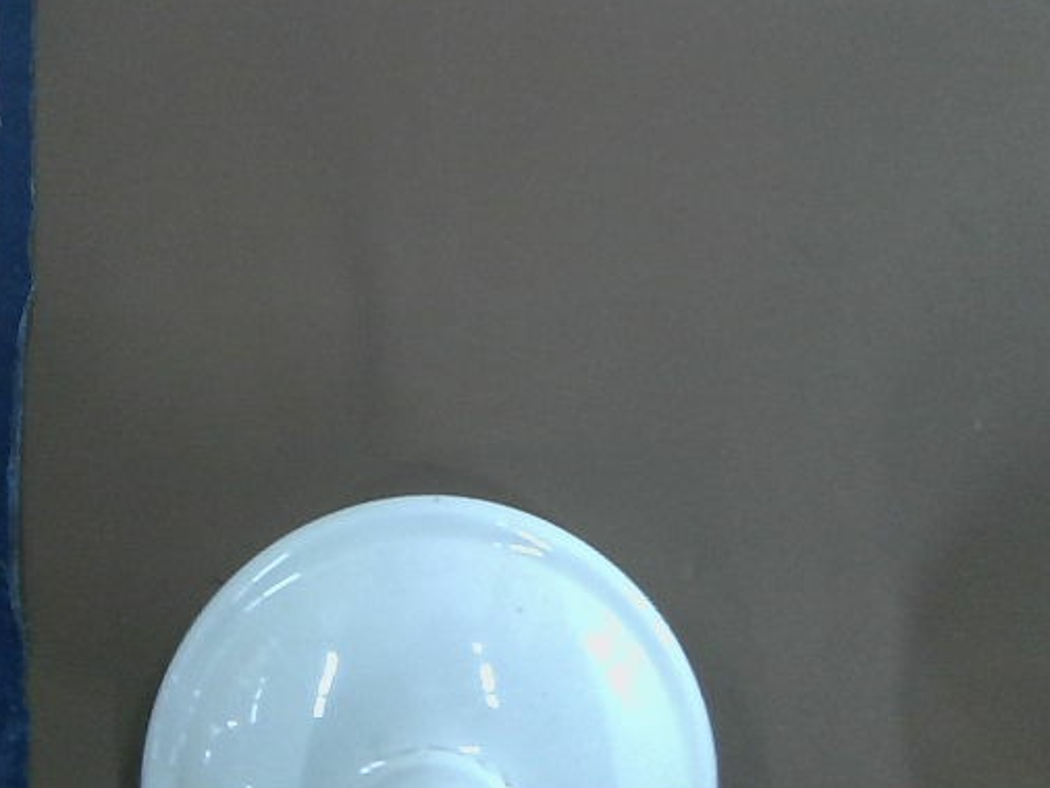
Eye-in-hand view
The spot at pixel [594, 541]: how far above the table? 0.0 inches
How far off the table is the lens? 7.8 inches
